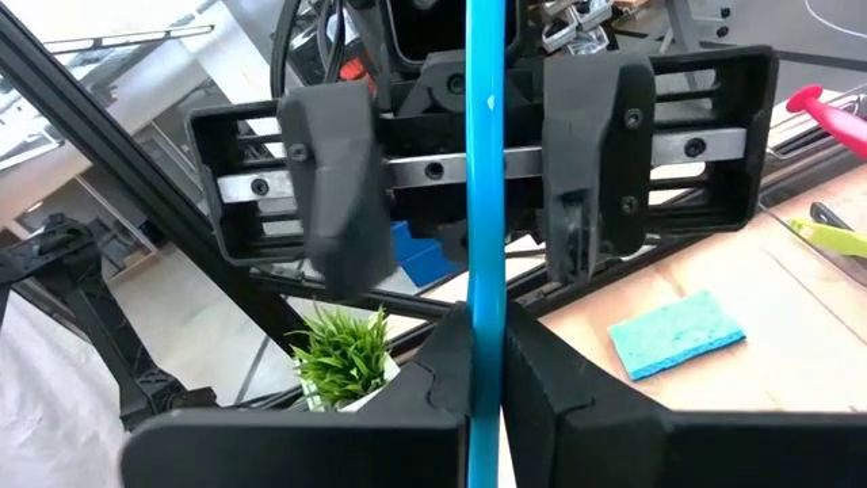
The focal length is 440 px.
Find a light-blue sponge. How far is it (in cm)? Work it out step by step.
Position in the image: (687, 327)
Edges: (619, 355), (724, 314)
Apparent size = √((724 - 619)² + (355 - 314)²) = 113 px
Real size ≈ 9.9 cm
Distance from the camera = focal length · real size / apparent size = 440 · 9.9 / 113 = 38.5 cm
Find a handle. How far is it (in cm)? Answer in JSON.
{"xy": [841, 122], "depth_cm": 37.6}
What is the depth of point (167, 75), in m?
4.67
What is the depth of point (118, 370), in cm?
58.4
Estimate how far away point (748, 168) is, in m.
0.13
